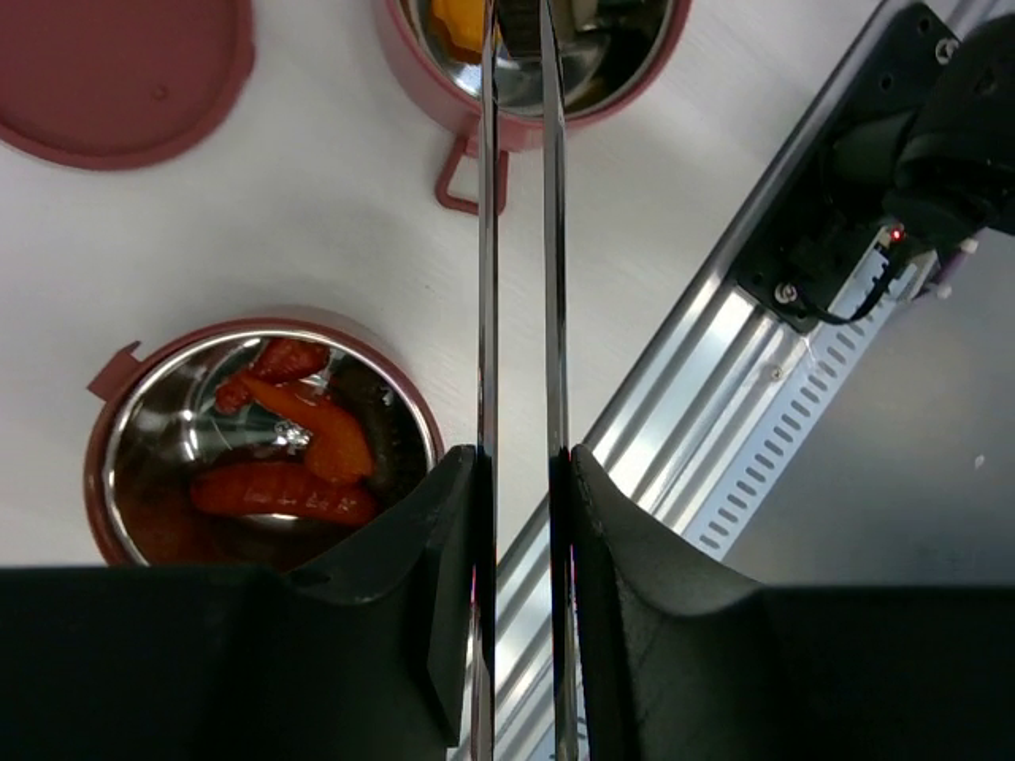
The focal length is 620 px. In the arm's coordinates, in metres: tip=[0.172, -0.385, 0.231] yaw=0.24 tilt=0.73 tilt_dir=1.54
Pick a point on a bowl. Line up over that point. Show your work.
Bowl: at (160, 432)
Going straight down, the gripper lands at: (438, 354)
Error right in the picture ≈ -0.138 m
Error up in the picture ≈ -0.028 m
Picture right, in the arm's axes = (cos(yaw), sin(yaw)) = (cos(0.24), sin(0.24)) = (0.971, 0.238)
Picture up, in the arm's axes = (-sin(yaw), cos(yaw)) = (-0.238, 0.971)
Move = error right * picture right + error up * picture up = -0.138 * (0.971, 0.238) + (-0.028) * (-0.238, 0.971) = (-0.127, -0.060) m
Target = tip + move = (0.172, -0.385) + (-0.127, -0.060) = (0.045, -0.445) m
Length of the move = sqrt((-0.127)^2 + (-0.060)^2) = 0.140 m
Lined up before the move (within 0.02 m)? 0.140 >= 0.02, so no
